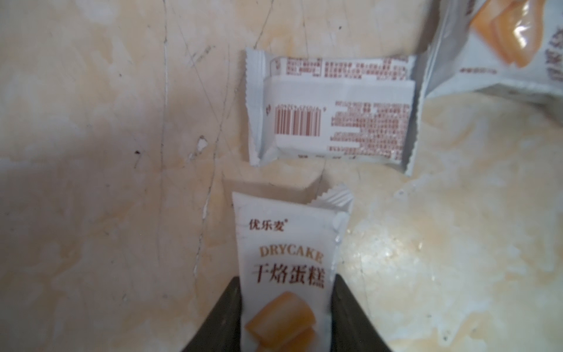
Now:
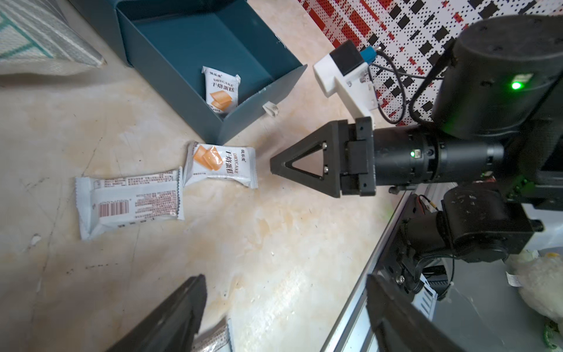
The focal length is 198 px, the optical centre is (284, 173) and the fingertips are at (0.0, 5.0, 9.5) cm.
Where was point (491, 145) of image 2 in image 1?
out of view
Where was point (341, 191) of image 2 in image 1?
out of view
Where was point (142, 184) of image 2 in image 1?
[347, 79]
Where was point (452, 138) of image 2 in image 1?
out of view
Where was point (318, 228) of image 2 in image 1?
out of view
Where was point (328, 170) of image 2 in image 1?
out of view
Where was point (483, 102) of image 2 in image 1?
out of view
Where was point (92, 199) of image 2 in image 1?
[266, 96]
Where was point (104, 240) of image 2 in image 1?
[276, 171]
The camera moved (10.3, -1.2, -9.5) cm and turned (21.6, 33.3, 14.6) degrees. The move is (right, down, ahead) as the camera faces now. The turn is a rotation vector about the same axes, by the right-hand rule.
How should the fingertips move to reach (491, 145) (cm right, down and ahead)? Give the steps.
Same point in image 1: out of view, so can't triangulate
Depth ≈ 16.3 cm
Right of the camera = (x − centre x) × depth / focal length = (491 − 284) × 16.3 / 198 = 17.0 cm
Down from the camera = (y − centre y) × depth / focal length = (145 − 173) × 16.3 / 198 = -2.3 cm
From the fingertips = (right, down, depth) − fingertips = (17.0, -2.3, 16.3) − (0.0, 5.0, 9.5) = (17.0, -7.3, 6.8) cm
Between the fingers? no
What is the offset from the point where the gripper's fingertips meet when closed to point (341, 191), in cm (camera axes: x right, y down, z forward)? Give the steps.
Same point in image 1: out of view, so can't triangulate
Depth ≈ 18.5 cm
Right of the camera = (x − centre x) × depth / focal length = (341 − 284) × 18.5 / 198 = 5.3 cm
Down from the camera = (y − centre y) × depth / focal length = (191 − 173) × 18.5 / 198 = 1.7 cm
From the fingertips = (right, down, depth) − fingertips = (5.3, 1.7, 18.5) − (0.0, 5.0, 9.5) = (5.3, -3.3, 9.0) cm
Between the fingers? no
